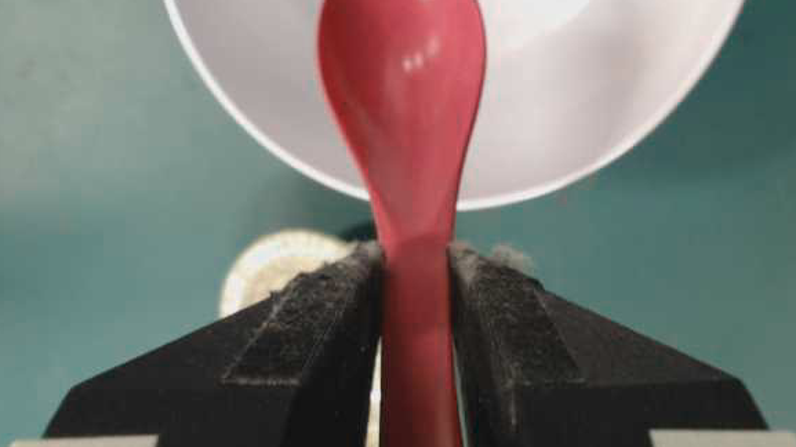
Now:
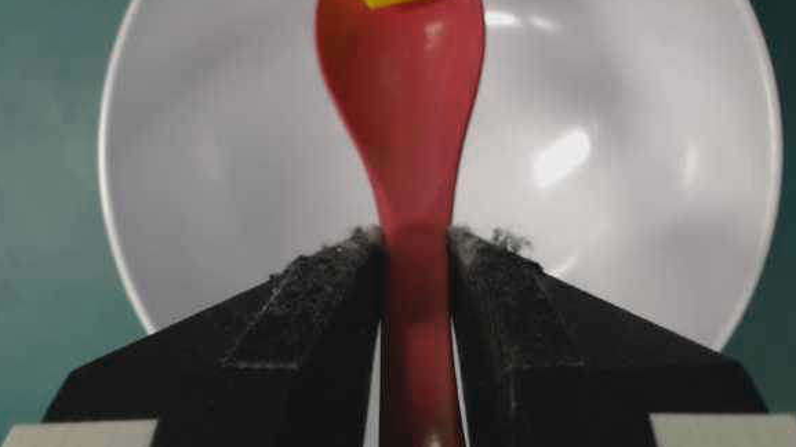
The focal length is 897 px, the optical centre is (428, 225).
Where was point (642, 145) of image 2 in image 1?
out of view
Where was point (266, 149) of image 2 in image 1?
out of view
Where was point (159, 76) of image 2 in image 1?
out of view
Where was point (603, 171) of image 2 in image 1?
out of view
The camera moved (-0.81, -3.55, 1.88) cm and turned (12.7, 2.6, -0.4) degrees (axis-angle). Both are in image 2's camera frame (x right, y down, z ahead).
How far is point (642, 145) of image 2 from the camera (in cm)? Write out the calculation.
Same point in image 1: out of view, so can't triangulate
Estimated depth ≈ 23.1 cm
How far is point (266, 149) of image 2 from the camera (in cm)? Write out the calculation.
Same point in image 1: out of view, so can't triangulate
Estimated depth ≈ 24.5 cm
